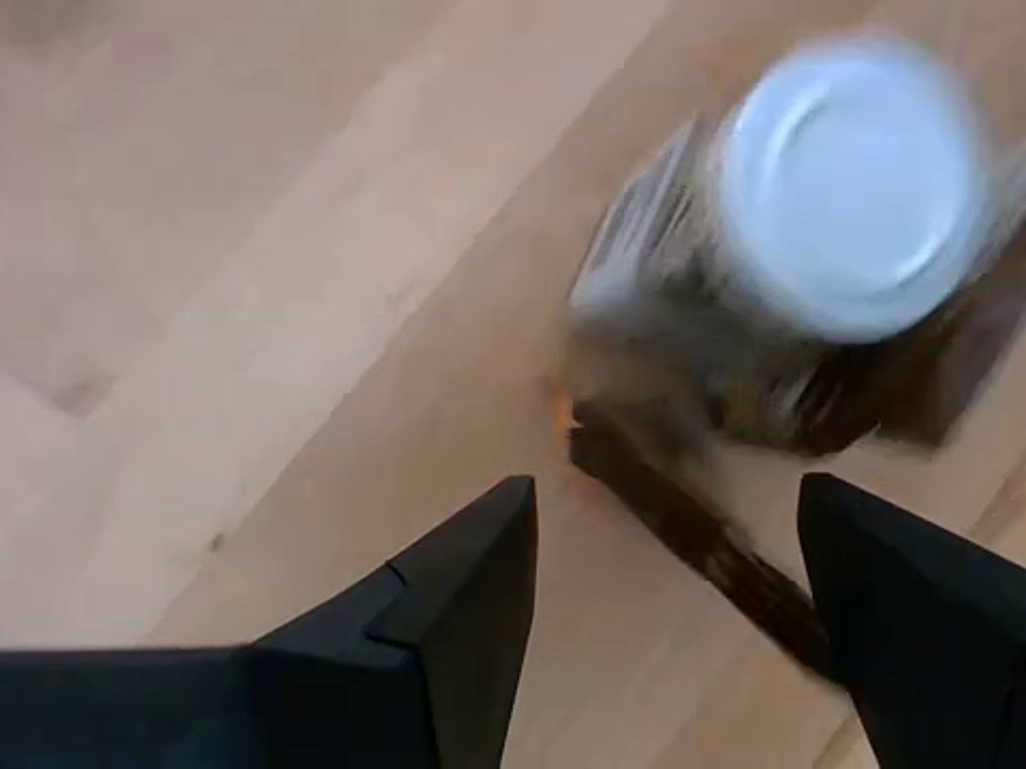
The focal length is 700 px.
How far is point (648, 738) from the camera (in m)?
0.210
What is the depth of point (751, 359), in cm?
13.3
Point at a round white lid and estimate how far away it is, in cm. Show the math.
Pixel: (853, 169)
Edge pixels: (826, 43), (878, 338)
Size in pixels = √((878 − 826)² + (338 − 43)²) = 300 px
True size ≈ 4.5 cm
Depth = focal length × true size / size in pixels = 700 × 4.5 / 300 = 10.5 cm
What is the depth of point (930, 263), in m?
0.106
